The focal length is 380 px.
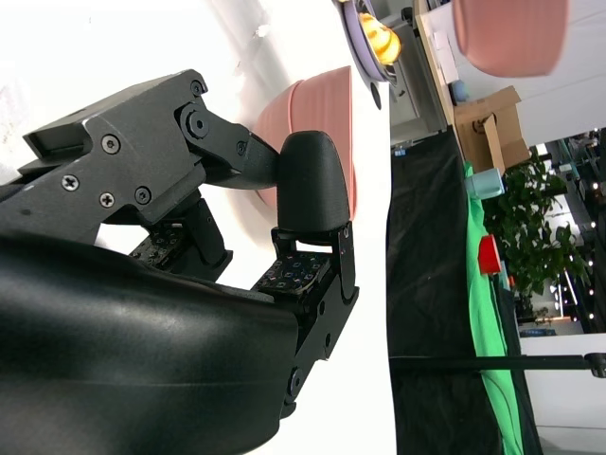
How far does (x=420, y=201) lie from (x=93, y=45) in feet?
2.906

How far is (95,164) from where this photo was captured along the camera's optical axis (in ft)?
0.212

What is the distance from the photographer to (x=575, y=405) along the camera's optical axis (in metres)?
1.418

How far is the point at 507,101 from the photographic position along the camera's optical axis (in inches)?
71.16

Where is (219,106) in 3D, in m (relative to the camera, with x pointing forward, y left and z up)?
(0.277, 0.064, 0.091)

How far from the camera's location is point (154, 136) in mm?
75

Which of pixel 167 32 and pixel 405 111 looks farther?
pixel 405 111

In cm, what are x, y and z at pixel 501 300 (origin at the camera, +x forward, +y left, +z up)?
(112.5, -59.4, -21.6)

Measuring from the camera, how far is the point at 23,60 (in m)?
0.153

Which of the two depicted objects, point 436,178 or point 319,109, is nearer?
point 319,109

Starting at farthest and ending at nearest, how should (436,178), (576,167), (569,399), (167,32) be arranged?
(576,167)
(569,399)
(436,178)
(167,32)

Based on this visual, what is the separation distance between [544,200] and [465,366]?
10.494 feet

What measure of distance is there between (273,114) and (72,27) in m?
0.139

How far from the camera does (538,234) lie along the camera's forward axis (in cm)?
319.7

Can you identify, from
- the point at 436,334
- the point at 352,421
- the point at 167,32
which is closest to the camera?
the point at 167,32

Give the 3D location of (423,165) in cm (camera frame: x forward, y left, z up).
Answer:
(104.1, -32.9, 17.9)

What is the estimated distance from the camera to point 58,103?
0.163m

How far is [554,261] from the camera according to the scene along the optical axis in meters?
3.091

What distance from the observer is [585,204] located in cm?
420.5

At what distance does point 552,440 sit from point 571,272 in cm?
231.5

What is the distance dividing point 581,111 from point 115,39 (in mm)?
2476

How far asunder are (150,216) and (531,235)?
3702 mm
